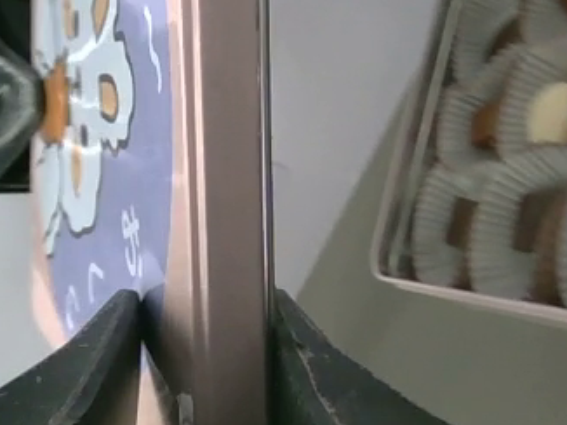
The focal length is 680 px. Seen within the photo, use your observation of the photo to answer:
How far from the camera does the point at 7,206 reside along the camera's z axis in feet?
2.097

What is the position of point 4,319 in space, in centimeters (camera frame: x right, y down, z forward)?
(-29.9, 11.5, 70.7)

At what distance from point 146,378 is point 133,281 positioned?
2.1cm

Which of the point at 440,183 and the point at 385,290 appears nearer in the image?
the point at 440,183

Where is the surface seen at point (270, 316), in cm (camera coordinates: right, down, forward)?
(-0.2, 1.7, 11.5)

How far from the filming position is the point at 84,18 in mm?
179

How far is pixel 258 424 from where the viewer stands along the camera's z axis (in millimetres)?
114

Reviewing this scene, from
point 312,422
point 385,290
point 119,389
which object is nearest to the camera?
point 312,422

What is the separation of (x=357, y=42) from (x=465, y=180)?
0.243 m

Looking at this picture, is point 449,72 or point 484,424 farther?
point 449,72

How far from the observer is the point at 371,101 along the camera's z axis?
0.618 metres

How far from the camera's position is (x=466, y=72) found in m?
0.401

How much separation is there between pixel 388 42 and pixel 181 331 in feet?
1.686

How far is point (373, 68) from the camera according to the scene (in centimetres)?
60.1

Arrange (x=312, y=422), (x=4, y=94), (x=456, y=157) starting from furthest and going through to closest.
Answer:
1. (x=456, y=157)
2. (x=4, y=94)
3. (x=312, y=422)

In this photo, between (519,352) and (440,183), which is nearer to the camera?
(519,352)

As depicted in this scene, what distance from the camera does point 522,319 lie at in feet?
1.104

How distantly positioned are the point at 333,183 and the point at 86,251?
0.488 m

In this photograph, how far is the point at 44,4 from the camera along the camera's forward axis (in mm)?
237

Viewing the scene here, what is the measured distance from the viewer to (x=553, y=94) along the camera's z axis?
1.094 feet

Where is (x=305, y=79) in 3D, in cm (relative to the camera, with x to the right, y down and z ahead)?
(1.8, -11.7, 60.1)

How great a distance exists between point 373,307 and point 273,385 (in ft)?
1.240
